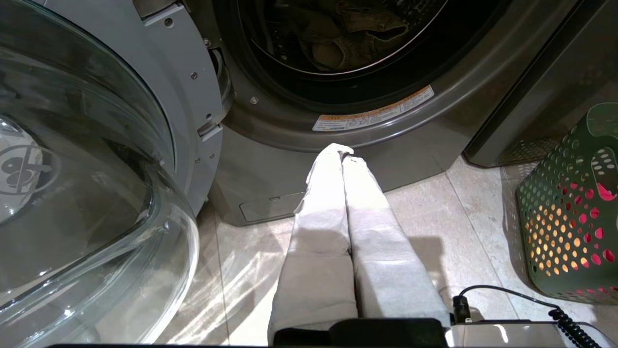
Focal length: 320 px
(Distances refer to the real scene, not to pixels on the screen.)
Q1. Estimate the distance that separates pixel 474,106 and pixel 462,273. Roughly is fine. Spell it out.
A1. Forty-one centimetres.

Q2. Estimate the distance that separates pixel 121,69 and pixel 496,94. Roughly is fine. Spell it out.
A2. Sixty-six centimetres.

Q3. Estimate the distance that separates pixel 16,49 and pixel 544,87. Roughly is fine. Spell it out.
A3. Eighty-one centimetres.

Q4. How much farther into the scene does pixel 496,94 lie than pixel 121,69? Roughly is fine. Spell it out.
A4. Thirty-six centimetres.

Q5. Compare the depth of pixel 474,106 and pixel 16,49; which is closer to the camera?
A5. Pixel 16,49.

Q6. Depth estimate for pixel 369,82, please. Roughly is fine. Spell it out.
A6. Sixty-one centimetres.

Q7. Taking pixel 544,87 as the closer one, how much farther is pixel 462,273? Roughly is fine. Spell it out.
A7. Thirteen centimetres.

